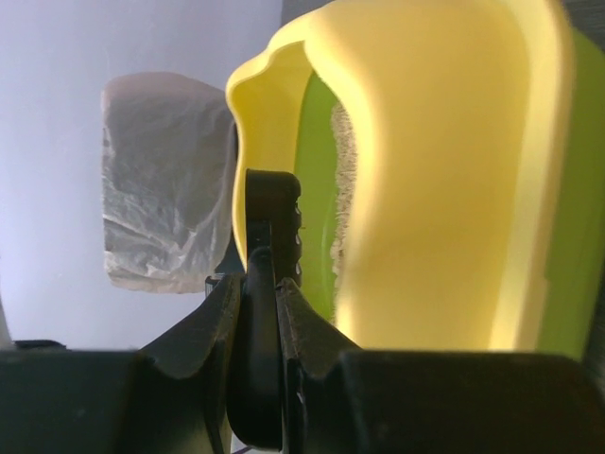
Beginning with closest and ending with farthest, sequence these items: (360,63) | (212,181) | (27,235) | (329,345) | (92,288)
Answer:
(329,345) < (360,63) < (212,181) < (27,235) < (92,288)

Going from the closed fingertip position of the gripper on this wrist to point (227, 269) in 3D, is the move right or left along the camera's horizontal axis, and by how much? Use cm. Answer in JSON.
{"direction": "left", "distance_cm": 5.7}

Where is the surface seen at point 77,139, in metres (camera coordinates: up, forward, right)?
(0.168, 0.749, -0.433)

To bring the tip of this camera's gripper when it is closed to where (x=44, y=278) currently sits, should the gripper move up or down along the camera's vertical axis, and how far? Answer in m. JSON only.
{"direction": "down", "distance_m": 0.091}

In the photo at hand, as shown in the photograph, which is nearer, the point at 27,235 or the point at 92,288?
the point at 27,235

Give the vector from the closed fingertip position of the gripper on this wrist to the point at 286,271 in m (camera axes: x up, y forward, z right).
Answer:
(0.000, 0.032, 0.010)

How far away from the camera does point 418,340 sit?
171 mm

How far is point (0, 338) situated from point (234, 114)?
43.1cm

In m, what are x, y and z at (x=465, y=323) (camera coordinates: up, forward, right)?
(-0.039, 0.173, 0.066)

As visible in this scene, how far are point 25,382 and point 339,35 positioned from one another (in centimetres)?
15.8

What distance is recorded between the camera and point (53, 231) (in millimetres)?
795

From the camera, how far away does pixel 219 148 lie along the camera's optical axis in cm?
39.3

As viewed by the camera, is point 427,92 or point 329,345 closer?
point 329,345

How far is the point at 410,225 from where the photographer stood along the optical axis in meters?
0.16

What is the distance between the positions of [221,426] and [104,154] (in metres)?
0.34

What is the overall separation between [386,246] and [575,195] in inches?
3.05

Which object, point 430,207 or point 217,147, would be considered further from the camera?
point 217,147

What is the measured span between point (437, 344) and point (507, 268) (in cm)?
4.1

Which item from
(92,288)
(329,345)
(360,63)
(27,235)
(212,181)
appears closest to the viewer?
(329,345)

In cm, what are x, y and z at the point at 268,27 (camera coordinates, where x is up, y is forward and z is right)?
(38.8, 79.6, -6.7)

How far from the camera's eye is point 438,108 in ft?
0.52

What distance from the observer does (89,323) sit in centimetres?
90.0

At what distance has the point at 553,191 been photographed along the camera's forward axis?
0.515ft

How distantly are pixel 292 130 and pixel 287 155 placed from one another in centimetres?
2.4

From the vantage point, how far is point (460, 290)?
0.560ft

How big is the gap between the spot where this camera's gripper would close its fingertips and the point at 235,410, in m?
0.06

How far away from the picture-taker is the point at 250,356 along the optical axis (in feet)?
0.33
